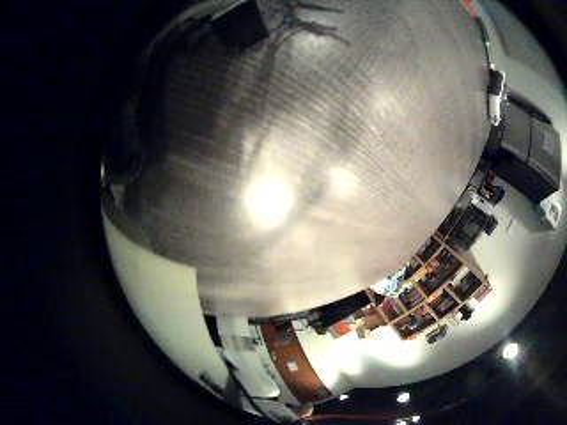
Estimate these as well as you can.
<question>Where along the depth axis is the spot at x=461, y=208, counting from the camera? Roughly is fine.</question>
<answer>149 cm</answer>
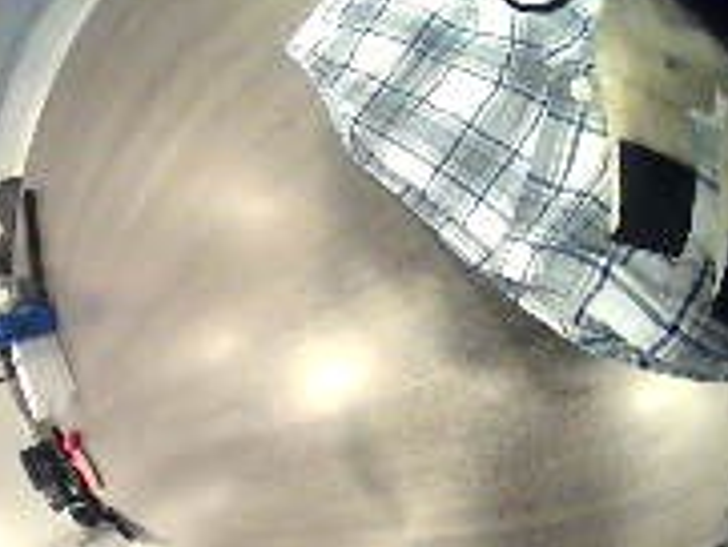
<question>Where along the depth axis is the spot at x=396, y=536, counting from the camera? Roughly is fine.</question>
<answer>19 cm</answer>
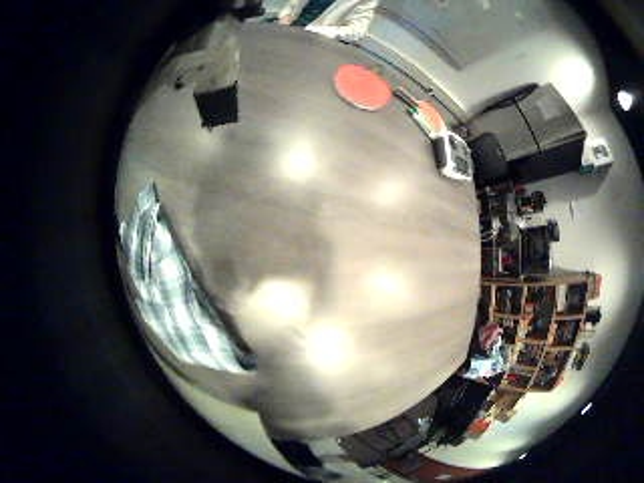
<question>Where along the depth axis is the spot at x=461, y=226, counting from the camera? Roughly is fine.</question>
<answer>46 cm</answer>
